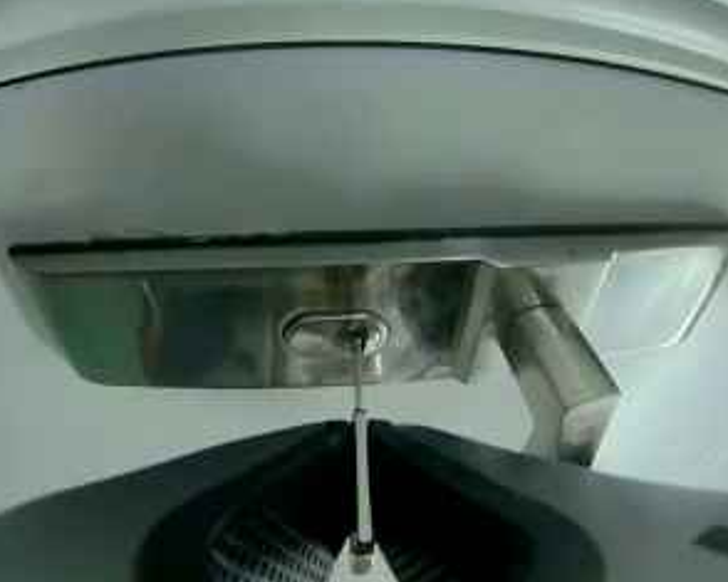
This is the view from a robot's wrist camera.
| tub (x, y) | Tub not found. |
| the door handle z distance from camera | 11.9 centimeters. |
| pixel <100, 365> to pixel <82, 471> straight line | 15.5 centimeters. |
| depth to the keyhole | 13.9 centimeters. |
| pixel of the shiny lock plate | <169, 325> |
